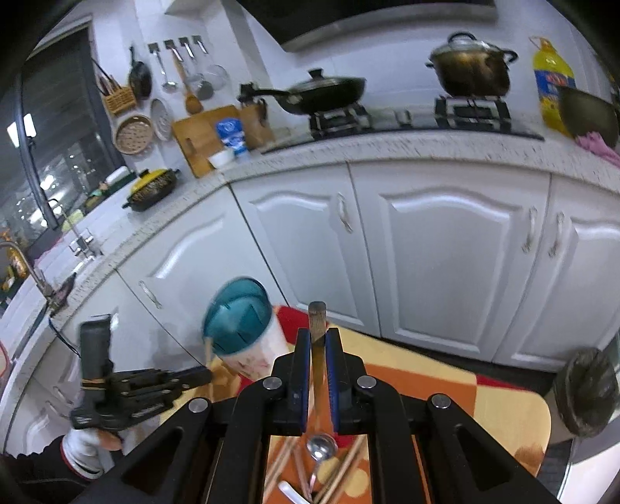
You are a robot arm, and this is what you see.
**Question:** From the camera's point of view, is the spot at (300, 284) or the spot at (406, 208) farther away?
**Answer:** spot at (300, 284)

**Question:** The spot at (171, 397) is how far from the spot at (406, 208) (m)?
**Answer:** 0.529

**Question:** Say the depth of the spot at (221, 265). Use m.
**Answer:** 0.787

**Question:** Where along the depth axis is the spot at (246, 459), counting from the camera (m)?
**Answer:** 0.041

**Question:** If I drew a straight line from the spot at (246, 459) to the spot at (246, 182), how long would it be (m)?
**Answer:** 0.755

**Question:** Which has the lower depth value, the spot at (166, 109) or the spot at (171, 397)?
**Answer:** spot at (171, 397)

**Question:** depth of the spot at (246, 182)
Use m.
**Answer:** 0.721

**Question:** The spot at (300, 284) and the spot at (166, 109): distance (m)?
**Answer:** 0.945

